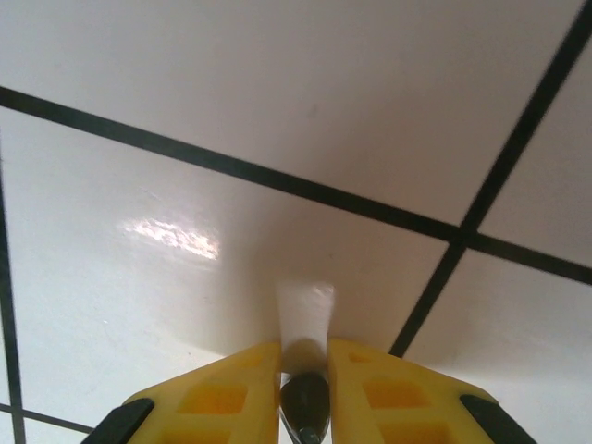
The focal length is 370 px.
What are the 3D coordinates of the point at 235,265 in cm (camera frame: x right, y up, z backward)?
(-1.4, -0.9, -8.3)

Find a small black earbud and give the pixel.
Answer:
[305,407]

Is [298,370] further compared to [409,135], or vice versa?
[298,370]

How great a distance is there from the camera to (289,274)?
0.083 m

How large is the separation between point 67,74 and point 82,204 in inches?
1.06

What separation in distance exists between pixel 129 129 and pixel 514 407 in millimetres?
115

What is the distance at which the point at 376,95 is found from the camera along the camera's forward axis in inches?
2.54

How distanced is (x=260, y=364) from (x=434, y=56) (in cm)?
6.7

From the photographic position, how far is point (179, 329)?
0.093 m

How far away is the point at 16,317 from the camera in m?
0.097

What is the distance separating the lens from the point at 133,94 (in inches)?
2.69

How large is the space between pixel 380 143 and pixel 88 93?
0.056 metres

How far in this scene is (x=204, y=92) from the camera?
2.64 inches

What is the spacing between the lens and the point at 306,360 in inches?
3.71

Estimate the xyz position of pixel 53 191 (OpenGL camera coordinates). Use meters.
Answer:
(-0.053, 0.008, -0.079)

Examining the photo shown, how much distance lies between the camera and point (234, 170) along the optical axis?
0.073 meters

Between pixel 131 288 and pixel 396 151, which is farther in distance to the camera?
pixel 131 288
